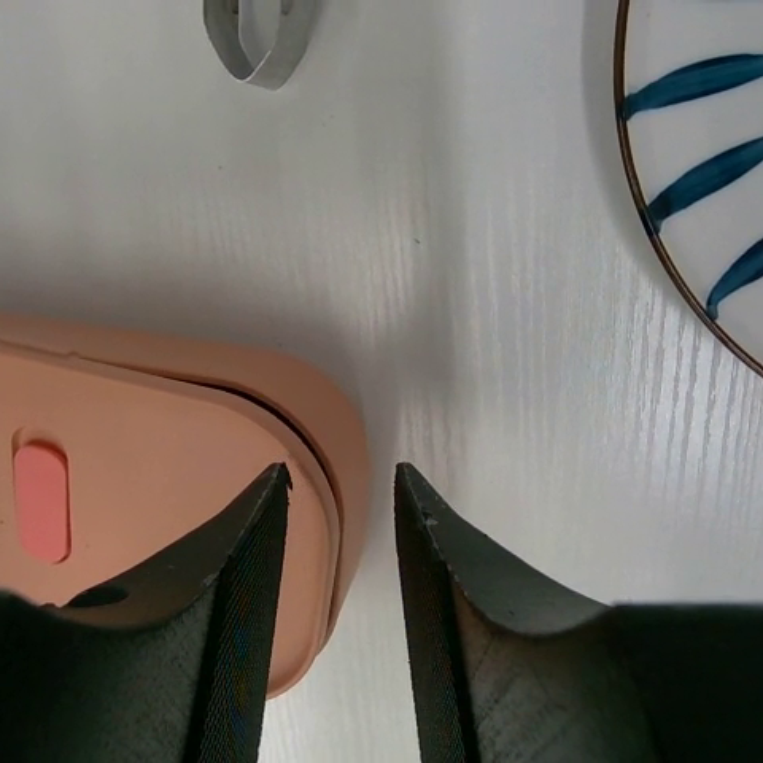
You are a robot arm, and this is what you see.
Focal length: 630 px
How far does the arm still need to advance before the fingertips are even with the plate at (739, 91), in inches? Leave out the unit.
2.8
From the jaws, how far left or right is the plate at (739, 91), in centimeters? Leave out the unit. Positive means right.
9.8
